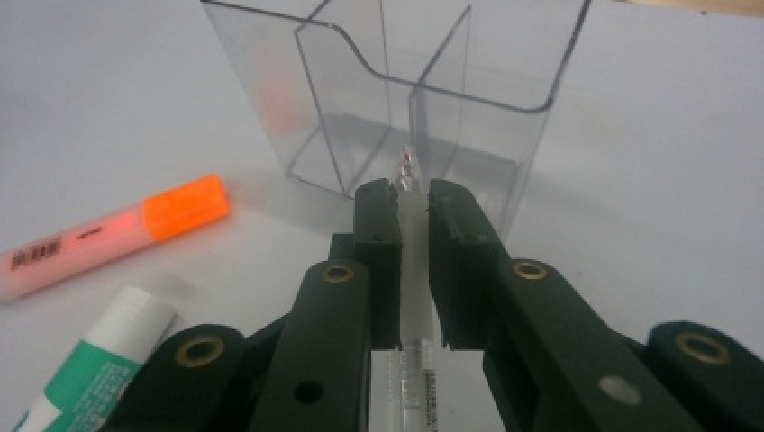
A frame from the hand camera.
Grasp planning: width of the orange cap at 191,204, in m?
Approx. 0.023 m.

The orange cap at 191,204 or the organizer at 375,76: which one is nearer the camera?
The organizer.

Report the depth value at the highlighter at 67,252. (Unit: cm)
Approx. 18.9 cm.

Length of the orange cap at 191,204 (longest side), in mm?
Approx. 40 mm.

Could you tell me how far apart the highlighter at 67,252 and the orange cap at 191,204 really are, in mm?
Approx. 62 mm.

